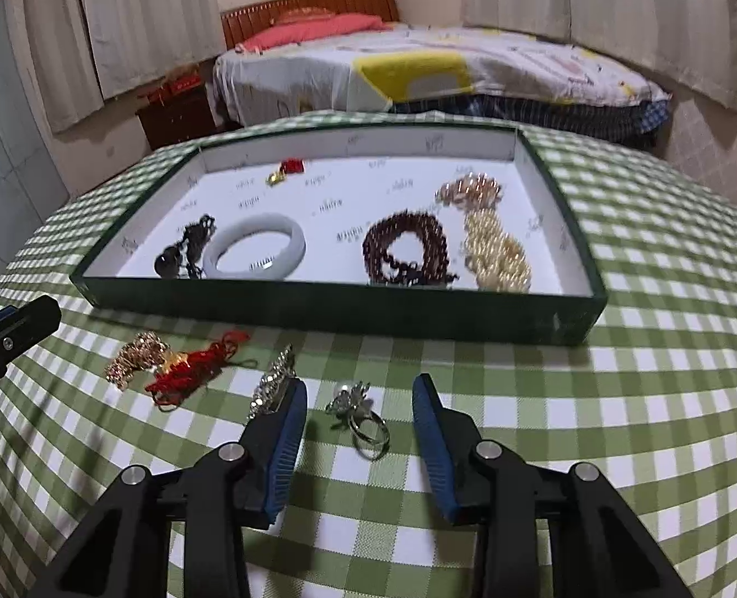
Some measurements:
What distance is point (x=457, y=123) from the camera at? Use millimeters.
269 mm
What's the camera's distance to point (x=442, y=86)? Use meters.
0.499 m
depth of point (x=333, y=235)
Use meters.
0.222 m
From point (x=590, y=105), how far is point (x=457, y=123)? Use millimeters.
779 mm
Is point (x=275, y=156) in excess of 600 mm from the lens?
no
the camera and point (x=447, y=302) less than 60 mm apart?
no
